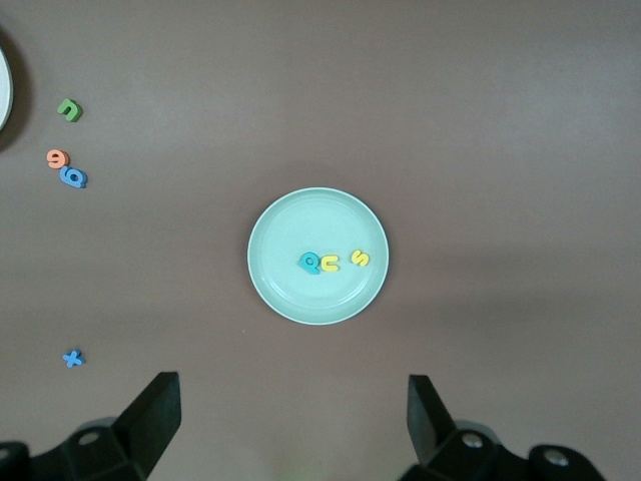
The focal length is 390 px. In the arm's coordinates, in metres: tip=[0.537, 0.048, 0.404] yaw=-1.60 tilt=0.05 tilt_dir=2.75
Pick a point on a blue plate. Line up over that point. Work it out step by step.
Blue plate: at (316, 251)
Going straight down, the gripper lands at: (317, 238)
Offset right in the picture ≈ -0.001 m
Offset up in the picture ≈ -0.018 m
Picture right, in the arm's axes = (cos(yaw), sin(yaw)) = (cos(-1.60), sin(-1.60)) = (-0.029, -1.000)
Picture up, in the arm's axes = (-sin(yaw), cos(yaw)) = (1.000, -0.029)
Move = offset right * picture right + offset up * picture up = -0.001 * (-0.029, -1.000) + (-0.018) * (1.000, -0.029) = (-0.018, 0.002) m
New position = tip + move = (0.537, 0.048) + (-0.018, 0.002) = (0.519, 0.050) m
Distance to move = sqrt((-0.018)^2 + 0.002^2) = 0.018 m
Already lined up (within 0.02 m)? 0.018 < 0.02, so yes
